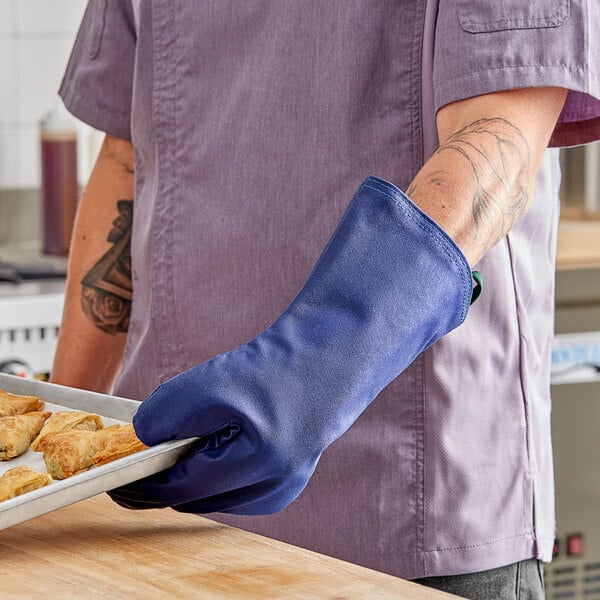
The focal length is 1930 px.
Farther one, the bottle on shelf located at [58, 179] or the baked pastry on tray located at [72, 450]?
The bottle on shelf
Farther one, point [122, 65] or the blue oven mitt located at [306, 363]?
Point [122, 65]
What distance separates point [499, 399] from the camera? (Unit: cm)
Roughly 180.1 cm
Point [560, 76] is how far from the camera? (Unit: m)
Roughly 1.650 m
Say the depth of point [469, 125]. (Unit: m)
Roughly 1.661 m
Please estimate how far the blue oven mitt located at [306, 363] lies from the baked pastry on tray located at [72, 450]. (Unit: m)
Roughly 0.211 m
